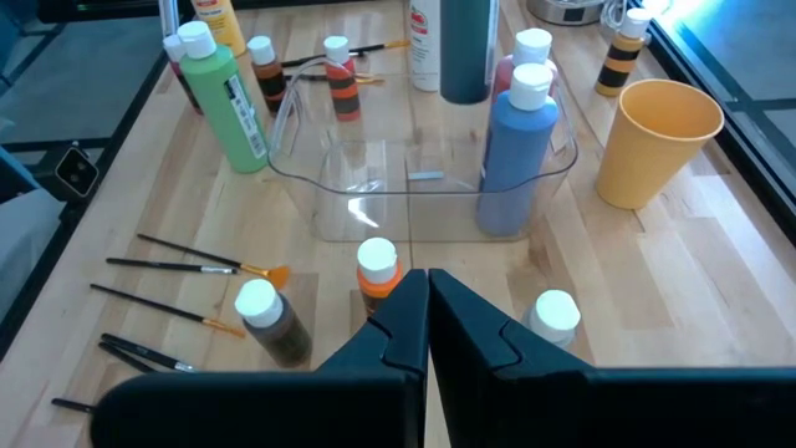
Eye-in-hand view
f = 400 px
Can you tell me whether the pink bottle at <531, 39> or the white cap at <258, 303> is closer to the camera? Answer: the white cap
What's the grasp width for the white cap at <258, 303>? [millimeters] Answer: 32 millimeters wide.
